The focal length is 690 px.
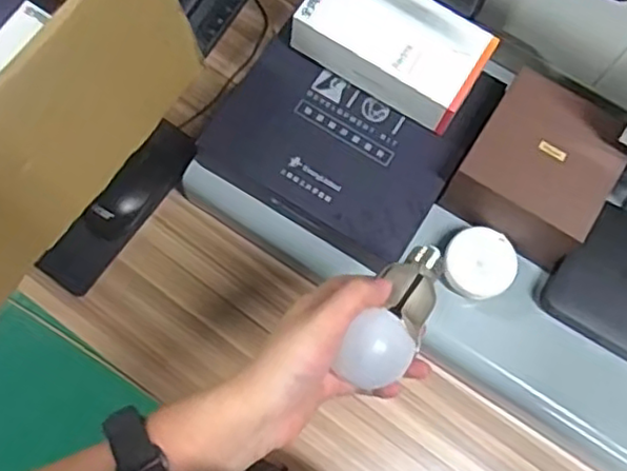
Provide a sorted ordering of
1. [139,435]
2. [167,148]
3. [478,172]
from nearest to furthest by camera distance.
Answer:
[139,435], [478,172], [167,148]

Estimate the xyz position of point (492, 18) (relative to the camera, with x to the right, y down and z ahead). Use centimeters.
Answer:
(15.6, -18.8, 60.0)

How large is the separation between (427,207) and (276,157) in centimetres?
14.4

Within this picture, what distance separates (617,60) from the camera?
562 millimetres

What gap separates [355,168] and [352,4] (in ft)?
0.447

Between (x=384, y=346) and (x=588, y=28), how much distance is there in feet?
1.071

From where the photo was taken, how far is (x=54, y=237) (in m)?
0.578

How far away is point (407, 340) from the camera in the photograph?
0.432m

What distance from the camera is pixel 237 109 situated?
613 millimetres

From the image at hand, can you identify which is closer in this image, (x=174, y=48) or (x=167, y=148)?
(x=174, y=48)

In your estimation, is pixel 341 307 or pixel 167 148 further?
pixel 167 148

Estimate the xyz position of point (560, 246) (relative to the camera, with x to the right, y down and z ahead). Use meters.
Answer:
(0.216, 0.009, 0.603)

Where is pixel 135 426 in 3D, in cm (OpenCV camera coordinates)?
(-10.0, 10.7, 38.5)

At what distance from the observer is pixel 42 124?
505mm

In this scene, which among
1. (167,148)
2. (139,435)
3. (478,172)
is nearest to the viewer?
(139,435)

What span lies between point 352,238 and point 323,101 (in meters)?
0.129

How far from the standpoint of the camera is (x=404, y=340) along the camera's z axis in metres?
0.431

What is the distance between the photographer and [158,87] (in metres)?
0.588

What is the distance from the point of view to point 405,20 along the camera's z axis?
579 mm

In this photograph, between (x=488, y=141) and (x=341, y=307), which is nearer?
(x=341, y=307)

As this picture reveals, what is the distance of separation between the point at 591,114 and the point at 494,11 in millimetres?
121

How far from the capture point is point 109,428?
38.5 cm

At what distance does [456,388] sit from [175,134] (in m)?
0.371
